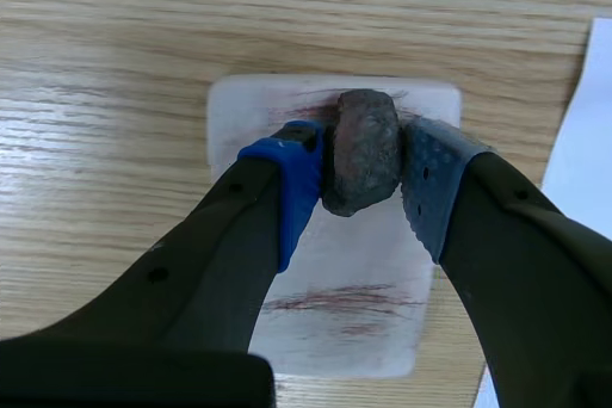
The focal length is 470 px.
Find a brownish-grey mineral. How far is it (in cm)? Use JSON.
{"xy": [363, 171], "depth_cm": 12.1}
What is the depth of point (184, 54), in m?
0.122
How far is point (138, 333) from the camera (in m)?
0.062
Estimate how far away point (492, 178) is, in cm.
9.7
